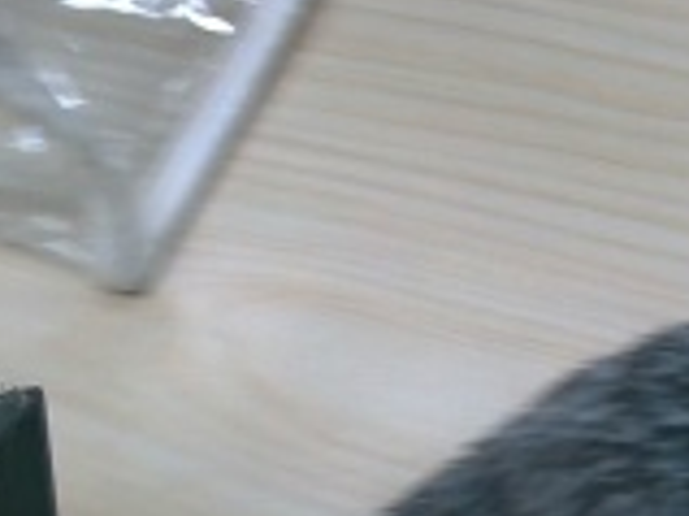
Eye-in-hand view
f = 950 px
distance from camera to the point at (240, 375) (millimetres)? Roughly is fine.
184 mm.
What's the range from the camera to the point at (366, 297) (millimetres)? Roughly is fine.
Roughly 194 mm from the viewpoint.
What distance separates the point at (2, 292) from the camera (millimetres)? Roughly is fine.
It's 202 mm away.
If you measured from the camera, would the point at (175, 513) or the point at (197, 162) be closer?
It looks like the point at (175, 513) is nearer.
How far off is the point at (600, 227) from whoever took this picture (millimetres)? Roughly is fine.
Looks like 201 mm.
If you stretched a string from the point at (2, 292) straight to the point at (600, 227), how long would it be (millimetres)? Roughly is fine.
Around 127 mm.
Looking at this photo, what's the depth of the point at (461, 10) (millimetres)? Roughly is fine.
The depth is 252 mm.
